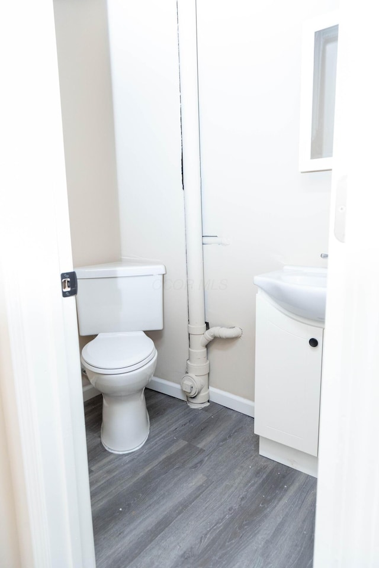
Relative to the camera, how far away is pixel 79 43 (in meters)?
2.02

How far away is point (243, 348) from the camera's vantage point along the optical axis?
199cm

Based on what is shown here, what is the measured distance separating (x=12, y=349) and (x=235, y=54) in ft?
5.44

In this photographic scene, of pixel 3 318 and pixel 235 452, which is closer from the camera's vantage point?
pixel 3 318

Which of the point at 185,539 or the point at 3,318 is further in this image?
the point at 185,539

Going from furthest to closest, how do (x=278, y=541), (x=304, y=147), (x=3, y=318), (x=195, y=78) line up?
(x=195, y=78)
(x=304, y=147)
(x=278, y=541)
(x=3, y=318)

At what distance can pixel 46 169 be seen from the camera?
749 millimetres

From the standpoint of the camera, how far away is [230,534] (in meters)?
1.29

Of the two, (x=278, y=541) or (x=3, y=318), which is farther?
(x=278, y=541)

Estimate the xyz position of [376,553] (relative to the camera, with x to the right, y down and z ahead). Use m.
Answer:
(0.24, 0.34, 0.48)

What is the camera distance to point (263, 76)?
168 cm

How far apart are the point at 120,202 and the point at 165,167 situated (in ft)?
1.35

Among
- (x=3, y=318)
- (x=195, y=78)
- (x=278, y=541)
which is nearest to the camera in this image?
(x=3, y=318)

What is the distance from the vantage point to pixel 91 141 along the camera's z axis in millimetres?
2148

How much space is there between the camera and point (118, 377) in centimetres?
160

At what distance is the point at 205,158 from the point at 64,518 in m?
1.67

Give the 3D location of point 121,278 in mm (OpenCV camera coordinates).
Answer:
(-360, -30, 1973)

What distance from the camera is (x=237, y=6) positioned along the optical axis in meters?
1.70

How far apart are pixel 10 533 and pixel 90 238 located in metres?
1.59

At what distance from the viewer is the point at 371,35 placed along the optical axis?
0.41m

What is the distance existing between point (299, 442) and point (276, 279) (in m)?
0.68

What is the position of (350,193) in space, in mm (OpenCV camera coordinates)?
(192, -107, 445)

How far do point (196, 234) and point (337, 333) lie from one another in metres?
1.54
